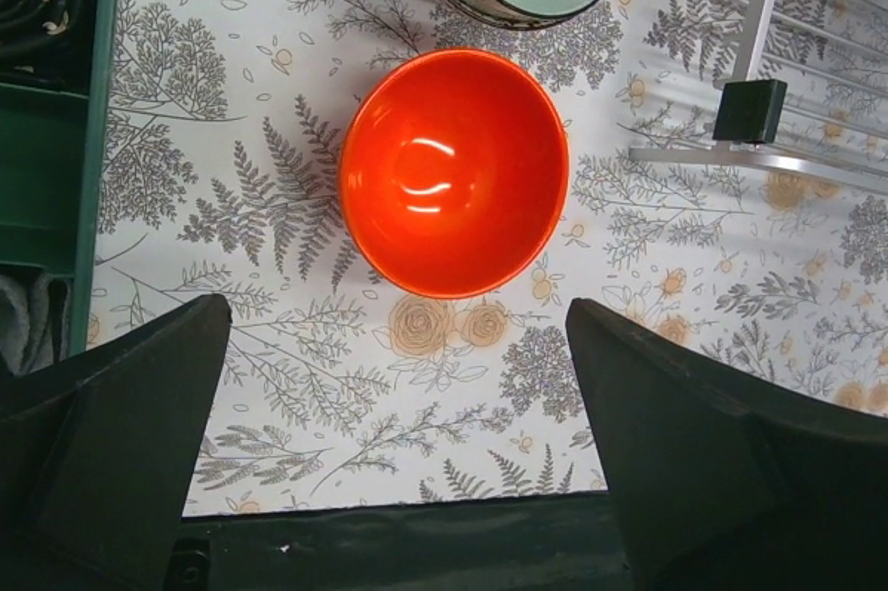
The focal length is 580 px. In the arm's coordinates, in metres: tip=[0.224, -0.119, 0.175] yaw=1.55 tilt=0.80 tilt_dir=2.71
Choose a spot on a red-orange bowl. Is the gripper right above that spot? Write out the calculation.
Red-orange bowl: at (454, 168)
Spot straight below the gripper: (281, 230)
Gap right in the image ≈ 0.081 m
Gap up in the image ≈ 0.032 m
Image right, in the arm's axes = (cos(yaw), sin(yaw)) = (cos(1.55), sin(1.55)) = (0.021, 1.000)
Image up, in the arm's axes = (-sin(yaw), cos(yaw)) = (-1.000, 0.021)
Move = gap right * image right + gap up * image up = 0.081 * (0.021, 1.000) + 0.032 * (-1.000, 0.021) = (-0.030, 0.082) m
New position = tip + move = (0.224, -0.119) + (-0.030, 0.082) = (0.194, -0.037) m
Distance to move = sqrt((-0.030)^2 + 0.082^2) = 0.087 m
Lined up (within 0.02 m)? 0.087 >= 0.02, so no
